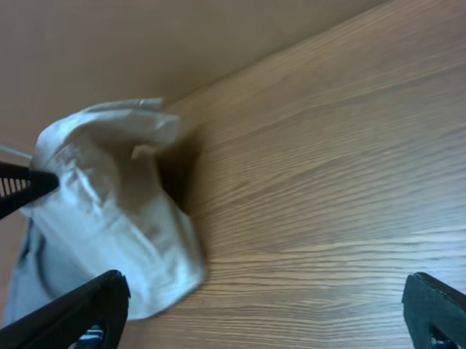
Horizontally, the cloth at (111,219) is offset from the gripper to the left.
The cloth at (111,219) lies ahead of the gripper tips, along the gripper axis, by 28.4cm.
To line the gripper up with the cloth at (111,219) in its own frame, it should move 20.9cm to the left and 16.0cm down.
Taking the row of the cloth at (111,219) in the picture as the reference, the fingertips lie below it.
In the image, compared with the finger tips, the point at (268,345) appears lower.
